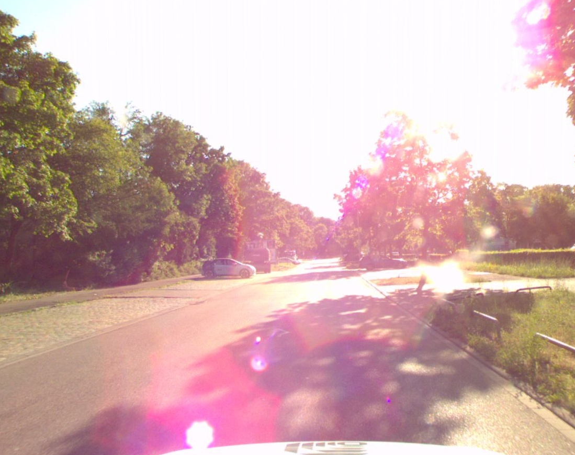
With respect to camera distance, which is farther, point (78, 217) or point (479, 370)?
point (78, 217)

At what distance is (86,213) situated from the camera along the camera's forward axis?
26613 millimetres

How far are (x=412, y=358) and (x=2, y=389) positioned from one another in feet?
17.9

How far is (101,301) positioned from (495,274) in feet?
65.7

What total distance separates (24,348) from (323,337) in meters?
5.80

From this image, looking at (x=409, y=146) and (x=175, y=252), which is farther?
(x=175, y=252)

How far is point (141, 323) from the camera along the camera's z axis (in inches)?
531

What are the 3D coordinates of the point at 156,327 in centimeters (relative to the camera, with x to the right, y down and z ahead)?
(-304, 235, 1211)

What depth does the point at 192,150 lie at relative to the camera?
59057mm

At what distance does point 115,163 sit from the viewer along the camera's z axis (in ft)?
100

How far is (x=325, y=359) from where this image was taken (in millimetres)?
7282

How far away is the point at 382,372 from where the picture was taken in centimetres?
650

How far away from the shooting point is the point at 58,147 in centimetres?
2280

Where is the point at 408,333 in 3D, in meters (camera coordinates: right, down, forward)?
(2.34, 2.02, 9.52)

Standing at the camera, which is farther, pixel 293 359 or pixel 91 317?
pixel 91 317

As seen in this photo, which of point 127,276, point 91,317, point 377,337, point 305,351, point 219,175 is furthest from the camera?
point 219,175

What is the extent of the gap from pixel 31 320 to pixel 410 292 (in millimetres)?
12892

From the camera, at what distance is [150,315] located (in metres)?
15.5

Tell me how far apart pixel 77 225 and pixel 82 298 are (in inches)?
187

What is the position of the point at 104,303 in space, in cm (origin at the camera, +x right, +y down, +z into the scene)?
(-687, 288, 1969)

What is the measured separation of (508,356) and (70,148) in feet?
85.9

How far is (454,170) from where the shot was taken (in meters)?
27.9

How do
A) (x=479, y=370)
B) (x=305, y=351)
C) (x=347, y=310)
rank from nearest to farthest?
(x=479, y=370)
(x=305, y=351)
(x=347, y=310)
